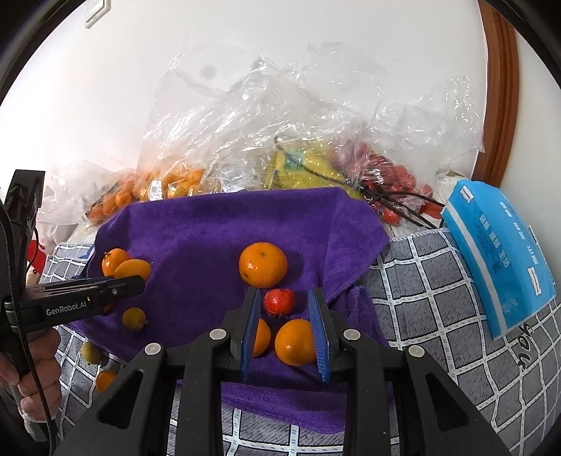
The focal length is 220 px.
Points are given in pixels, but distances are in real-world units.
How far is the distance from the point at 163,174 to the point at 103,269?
19.4cm

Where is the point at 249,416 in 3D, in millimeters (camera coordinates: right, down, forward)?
(-25, 127, 114)

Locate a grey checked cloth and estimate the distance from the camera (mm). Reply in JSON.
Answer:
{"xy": [438, 316], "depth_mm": 141}

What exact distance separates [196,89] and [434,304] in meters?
0.387

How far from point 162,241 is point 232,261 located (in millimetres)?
119

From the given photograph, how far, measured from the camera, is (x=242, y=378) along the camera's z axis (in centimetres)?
6.6

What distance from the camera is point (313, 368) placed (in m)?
0.131

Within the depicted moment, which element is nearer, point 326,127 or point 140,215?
point 326,127

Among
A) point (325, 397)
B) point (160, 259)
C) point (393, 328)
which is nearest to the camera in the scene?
point (325, 397)

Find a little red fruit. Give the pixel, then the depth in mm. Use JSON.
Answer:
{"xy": [279, 302], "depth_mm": 160}

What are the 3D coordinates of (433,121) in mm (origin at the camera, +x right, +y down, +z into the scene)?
(226, -179, 234)

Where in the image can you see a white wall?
[249, 23]

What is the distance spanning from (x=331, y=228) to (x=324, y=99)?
0.133 metres

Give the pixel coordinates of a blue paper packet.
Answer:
(498, 256)

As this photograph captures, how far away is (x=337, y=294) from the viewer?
14.3 cm

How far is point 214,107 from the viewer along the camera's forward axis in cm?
27.7

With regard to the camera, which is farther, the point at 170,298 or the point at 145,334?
the point at 170,298

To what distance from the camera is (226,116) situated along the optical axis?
0.911 ft

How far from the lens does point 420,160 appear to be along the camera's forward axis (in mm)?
252

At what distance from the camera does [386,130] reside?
0.261 meters

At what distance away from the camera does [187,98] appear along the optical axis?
0.251 metres

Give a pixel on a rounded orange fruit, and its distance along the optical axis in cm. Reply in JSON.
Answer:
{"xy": [296, 342], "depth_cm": 12.8}
